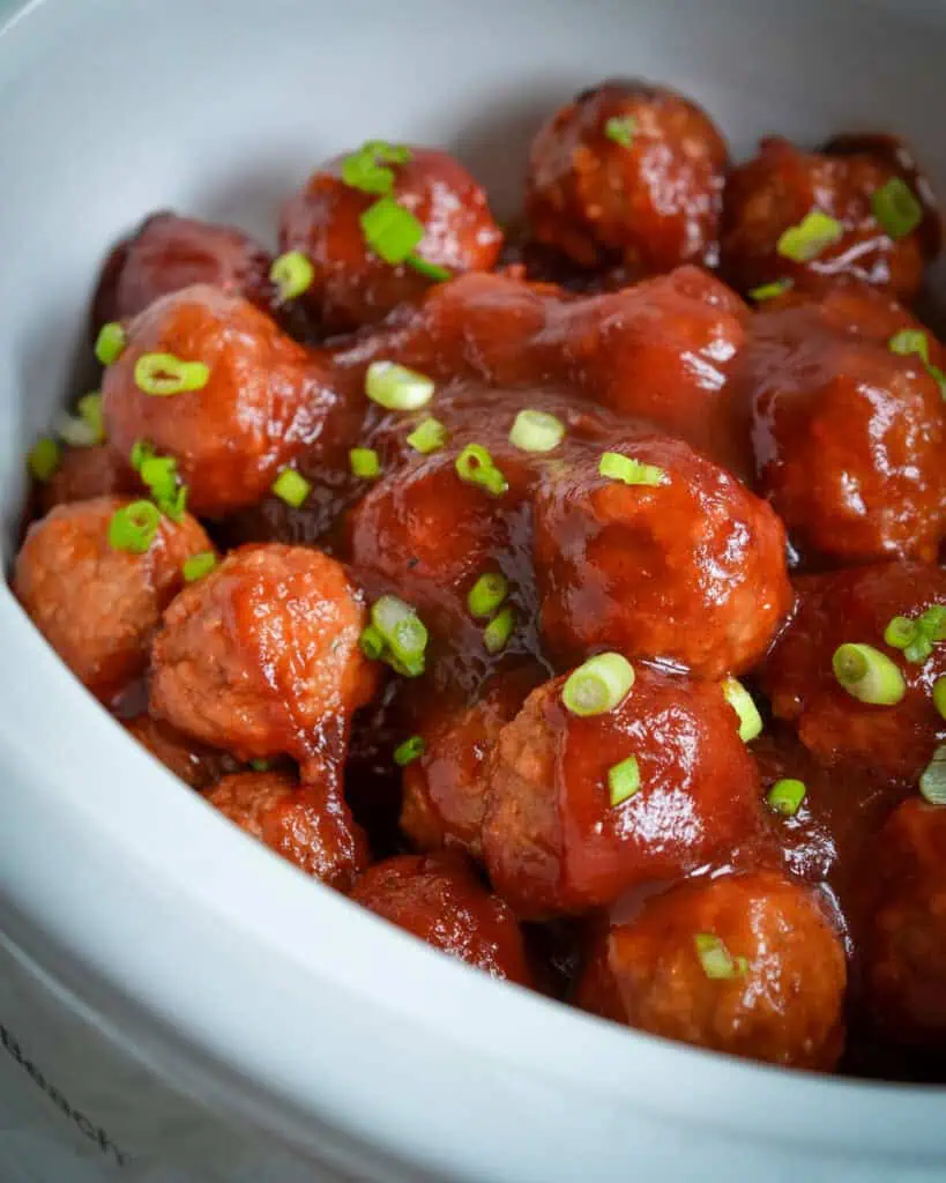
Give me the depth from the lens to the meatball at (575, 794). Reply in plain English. Approximately 8 inches.
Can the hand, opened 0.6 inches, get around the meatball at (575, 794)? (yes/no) no
